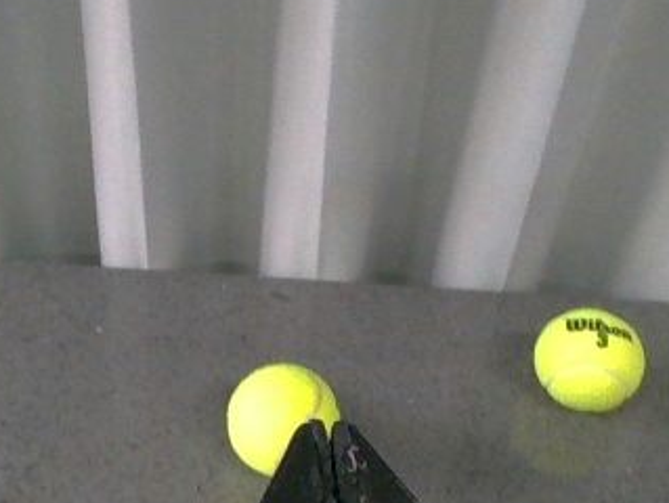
Give me the depth of the spot at (483, 141). Tell me briefly.
Answer:
Somewhere near 635 mm.
300 mm: is the spot at (621, 355) farther than that from the camera?
Answer:
Yes.
Would you say the spot at (642, 332) is behind the spot at (319, 409), depth-wise, from the camera's view?
Answer:
Yes.
How far away from the viewer does the spot at (401, 22) sit? Answer in a sentence.
Answer:
It's 585 mm away.
